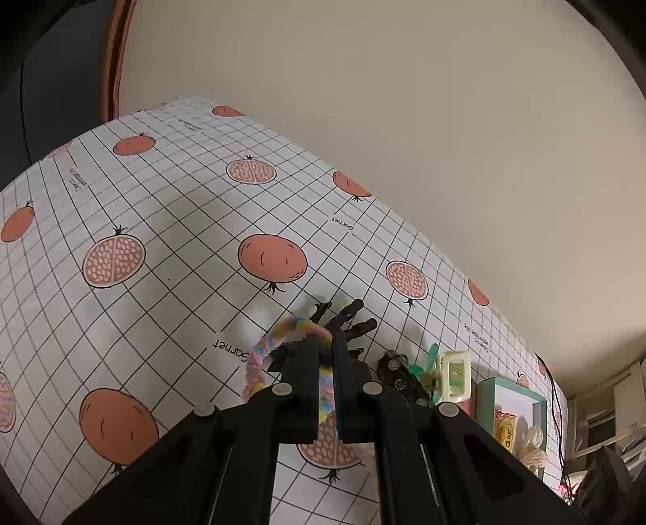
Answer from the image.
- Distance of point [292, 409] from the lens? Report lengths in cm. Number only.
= 7.2
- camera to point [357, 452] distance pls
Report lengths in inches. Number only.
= 6.7
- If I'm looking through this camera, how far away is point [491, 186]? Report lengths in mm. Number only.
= 322
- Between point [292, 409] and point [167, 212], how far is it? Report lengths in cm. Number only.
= 24.2
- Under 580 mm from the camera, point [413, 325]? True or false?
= true
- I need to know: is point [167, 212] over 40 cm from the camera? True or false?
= false
